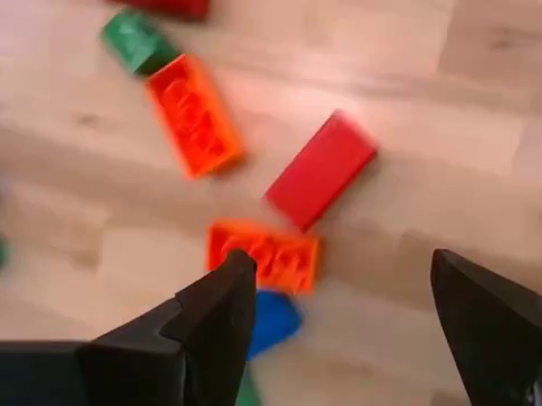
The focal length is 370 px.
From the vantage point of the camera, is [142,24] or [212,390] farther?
[142,24]

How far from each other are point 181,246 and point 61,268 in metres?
0.102

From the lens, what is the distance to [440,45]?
18.8cm

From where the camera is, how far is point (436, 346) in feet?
0.660

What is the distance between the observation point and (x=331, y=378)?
22.4cm

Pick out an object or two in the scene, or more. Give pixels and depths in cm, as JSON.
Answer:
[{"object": "red block", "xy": [322, 168], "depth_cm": 18.7}, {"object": "orange block", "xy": [265, 256], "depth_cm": 21.0}]

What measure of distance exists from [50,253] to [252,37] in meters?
0.214

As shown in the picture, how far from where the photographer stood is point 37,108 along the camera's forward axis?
27.7 cm

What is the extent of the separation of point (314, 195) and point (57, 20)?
22.1cm

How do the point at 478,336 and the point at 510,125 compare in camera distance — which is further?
the point at 510,125

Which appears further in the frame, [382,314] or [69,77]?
[69,77]

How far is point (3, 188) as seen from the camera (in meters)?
0.294

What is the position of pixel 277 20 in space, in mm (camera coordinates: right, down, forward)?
(4, -107, 216)

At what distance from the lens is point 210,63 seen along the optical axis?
0.232 meters

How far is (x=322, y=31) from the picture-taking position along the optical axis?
208 mm

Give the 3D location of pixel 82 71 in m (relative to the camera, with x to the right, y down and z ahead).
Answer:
(-0.127, -0.090, 0.262)

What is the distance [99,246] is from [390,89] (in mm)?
221

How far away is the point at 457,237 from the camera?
19.3 cm
